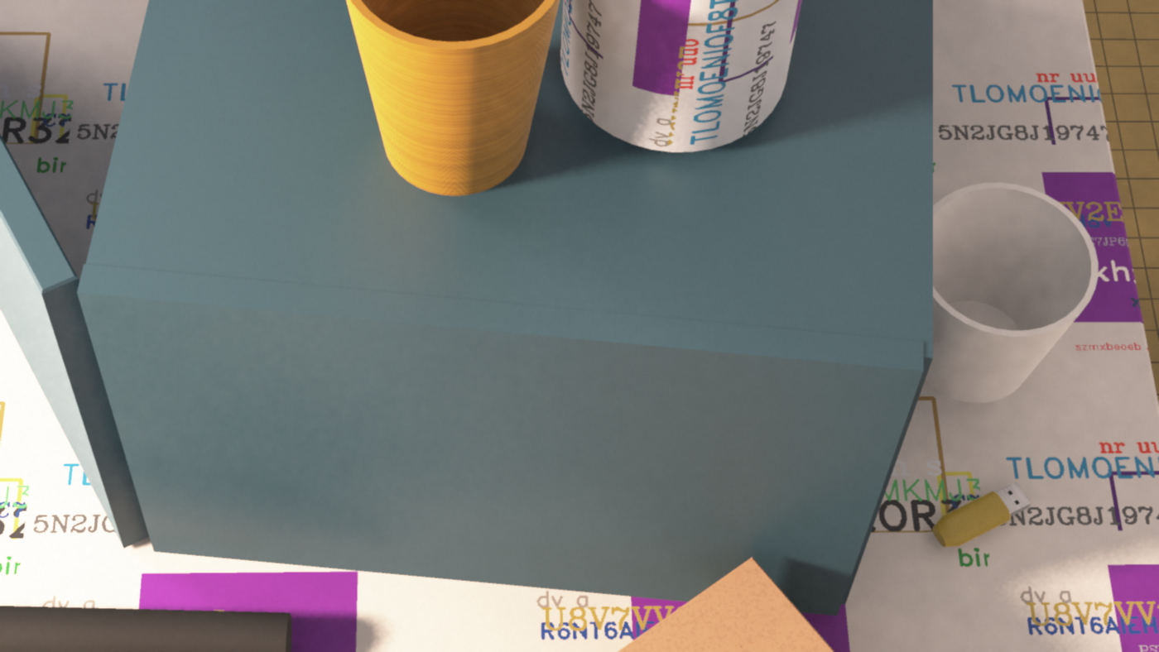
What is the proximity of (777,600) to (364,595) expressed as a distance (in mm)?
184

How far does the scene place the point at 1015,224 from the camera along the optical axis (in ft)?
3.241

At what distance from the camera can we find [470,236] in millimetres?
789

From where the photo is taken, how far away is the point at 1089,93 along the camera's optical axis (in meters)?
1.103

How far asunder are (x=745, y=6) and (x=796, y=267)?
103mm

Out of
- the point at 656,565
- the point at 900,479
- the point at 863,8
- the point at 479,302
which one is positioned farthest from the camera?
the point at 900,479

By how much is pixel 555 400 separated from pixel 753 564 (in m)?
0.137

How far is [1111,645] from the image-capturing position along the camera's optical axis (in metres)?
0.947

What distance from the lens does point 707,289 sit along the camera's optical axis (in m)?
0.781

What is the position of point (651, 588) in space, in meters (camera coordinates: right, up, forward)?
(0.031, -0.113, 0.941)

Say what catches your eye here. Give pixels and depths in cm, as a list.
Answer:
- cup (1002, 285): 101.8 cm

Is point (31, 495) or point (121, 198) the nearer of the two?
point (121, 198)

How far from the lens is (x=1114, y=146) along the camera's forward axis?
1854 mm

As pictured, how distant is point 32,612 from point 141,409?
0.126 m

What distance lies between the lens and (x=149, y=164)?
799 millimetres

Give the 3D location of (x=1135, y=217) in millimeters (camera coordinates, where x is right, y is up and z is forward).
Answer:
(463, 91, 1817)

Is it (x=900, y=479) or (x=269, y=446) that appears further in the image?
(x=900, y=479)

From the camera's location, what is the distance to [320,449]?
85.6cm
